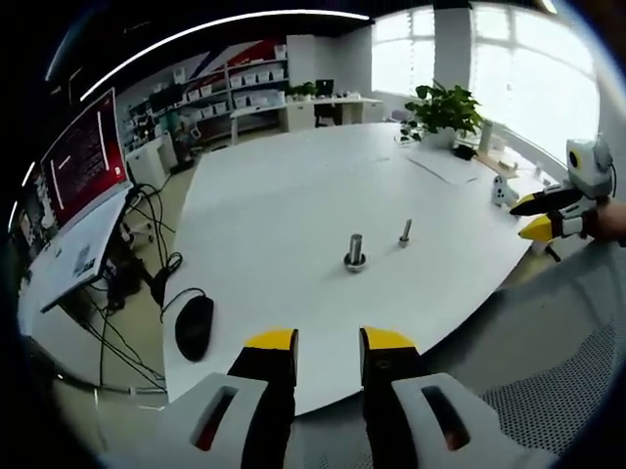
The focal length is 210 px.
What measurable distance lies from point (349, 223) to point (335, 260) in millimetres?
109

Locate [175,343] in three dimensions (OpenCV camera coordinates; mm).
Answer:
(-248, 174, 245)

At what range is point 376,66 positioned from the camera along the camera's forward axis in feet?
9.454

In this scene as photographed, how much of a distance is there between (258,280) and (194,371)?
196 millimetres

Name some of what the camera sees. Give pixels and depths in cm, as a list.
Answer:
- table [292,196]: 53.7 cm

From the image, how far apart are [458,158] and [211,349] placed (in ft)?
3.614

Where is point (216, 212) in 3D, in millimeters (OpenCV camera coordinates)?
(-293, -71, 506)

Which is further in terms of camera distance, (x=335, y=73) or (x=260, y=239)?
(x=335, y=73)

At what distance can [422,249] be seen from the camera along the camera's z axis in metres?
0.380

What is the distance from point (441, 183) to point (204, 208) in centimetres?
73.9

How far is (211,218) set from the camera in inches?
19.24

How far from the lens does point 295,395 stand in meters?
0.207

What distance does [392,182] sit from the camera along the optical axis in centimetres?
58.0

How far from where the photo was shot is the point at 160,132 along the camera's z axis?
245.7 cm

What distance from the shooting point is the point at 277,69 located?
353.2 cm

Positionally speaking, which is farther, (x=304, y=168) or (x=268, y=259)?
(x=304, y=168)

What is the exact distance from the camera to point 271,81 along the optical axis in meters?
3.675

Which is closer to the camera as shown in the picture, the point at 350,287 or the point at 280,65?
the point at 350,287
